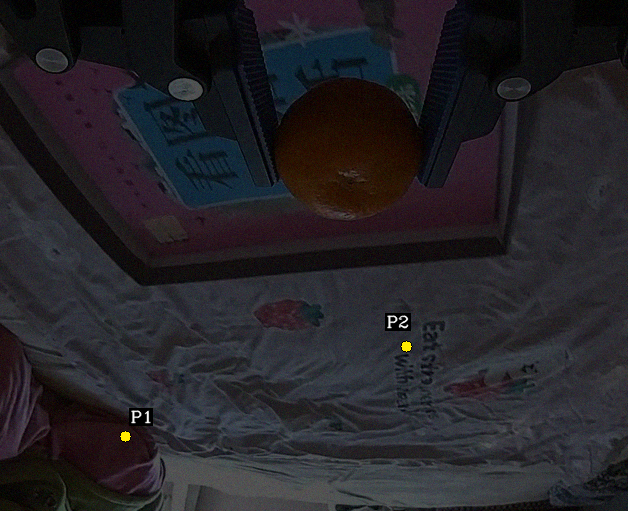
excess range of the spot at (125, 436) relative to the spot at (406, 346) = 38.5 cm
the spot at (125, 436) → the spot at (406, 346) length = 70.3 cm
